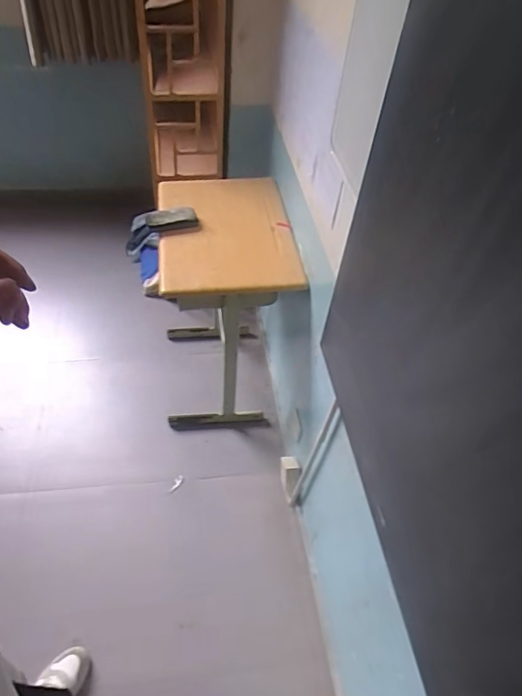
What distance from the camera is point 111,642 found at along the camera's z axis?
1.490 metres

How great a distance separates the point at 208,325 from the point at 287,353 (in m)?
0.420

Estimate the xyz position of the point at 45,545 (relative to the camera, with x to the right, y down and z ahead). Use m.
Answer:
(-0.744, 0.682, 1.598)

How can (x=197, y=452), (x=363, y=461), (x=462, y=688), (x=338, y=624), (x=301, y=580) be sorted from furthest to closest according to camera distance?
(x=197, y=452)
(x=301, y=580)
(x=338, y=624)
(x=363, y=461)
(x=462, y=688)

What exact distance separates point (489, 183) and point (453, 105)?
0.318 ft

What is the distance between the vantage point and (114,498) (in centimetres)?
168.5

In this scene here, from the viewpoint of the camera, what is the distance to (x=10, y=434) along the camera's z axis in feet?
5.958

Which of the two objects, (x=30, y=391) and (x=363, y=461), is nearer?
(x=363, y=461)

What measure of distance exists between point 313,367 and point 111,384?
1.022m

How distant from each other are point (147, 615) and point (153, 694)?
29.0 cm

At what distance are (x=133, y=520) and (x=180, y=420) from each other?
0.422 metres

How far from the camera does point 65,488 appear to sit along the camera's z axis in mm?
1692

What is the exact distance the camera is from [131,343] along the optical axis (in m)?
2.192

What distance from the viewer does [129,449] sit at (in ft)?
5.994

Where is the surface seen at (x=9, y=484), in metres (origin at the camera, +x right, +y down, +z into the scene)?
(-0.915, 0.495, 1.678)

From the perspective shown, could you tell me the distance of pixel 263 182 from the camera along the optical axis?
172.0 centimetres

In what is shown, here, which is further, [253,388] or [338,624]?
[253,388]

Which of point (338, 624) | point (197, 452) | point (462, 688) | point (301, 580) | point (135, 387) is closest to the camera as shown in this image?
point (462, 688)

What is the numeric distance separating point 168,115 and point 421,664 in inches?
71.16

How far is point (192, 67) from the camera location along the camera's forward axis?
66.37 inches

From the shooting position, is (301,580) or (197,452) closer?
(301,580)

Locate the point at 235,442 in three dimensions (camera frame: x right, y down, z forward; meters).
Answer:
(-0.101, 0.370, 1.851)

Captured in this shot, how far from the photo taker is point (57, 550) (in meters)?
1.601
